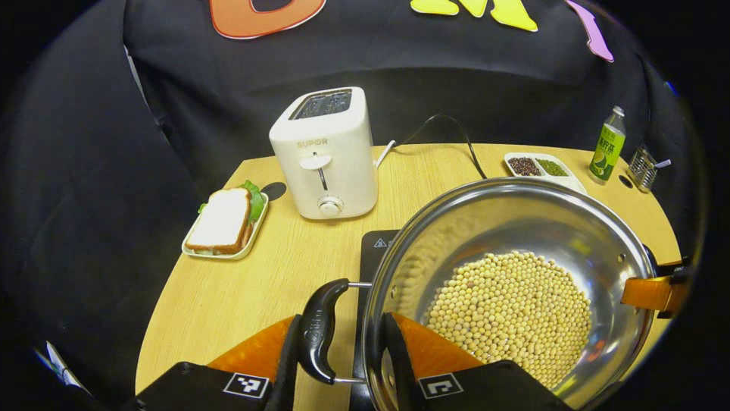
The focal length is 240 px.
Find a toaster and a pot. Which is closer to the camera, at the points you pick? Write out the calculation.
Toaster: at (321, 141), depth: about 24.2 cm
Pot: at (500, 214), depth: about 18.9 cm
Depths: 18.9 < 24.2
Answer: pot
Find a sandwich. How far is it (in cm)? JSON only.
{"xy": [230, 213], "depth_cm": 31.5}
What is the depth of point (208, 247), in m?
0.280
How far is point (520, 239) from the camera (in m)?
0.196
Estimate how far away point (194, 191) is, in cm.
56.7
